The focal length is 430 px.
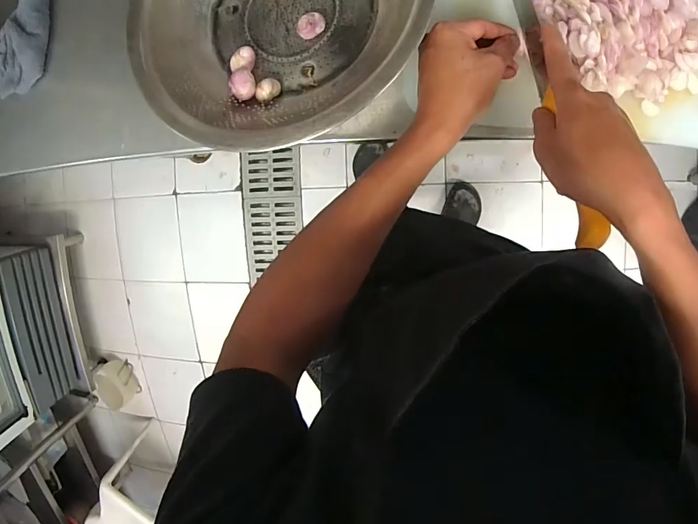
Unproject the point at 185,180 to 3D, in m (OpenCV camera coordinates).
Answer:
(-0.554, -0.251, 1.354)

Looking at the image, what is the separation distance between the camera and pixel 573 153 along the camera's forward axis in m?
0.245

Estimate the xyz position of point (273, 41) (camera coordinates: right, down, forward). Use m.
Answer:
(-0.090, -0.224, 0.407)

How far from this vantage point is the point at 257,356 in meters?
0.313

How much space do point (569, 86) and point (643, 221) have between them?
11.0 cm

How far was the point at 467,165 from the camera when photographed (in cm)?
120.2

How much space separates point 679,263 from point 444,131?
0.651 ft

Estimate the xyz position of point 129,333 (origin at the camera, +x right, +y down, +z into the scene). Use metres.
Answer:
(-0.854, 0.286, 1.497)

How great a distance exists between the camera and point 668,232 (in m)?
0.220

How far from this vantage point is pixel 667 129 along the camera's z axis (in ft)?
1.120

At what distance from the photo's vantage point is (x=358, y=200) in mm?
331

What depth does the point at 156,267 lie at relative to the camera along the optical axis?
1424 millimetres

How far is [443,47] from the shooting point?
0.307m

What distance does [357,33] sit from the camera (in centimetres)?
39.2
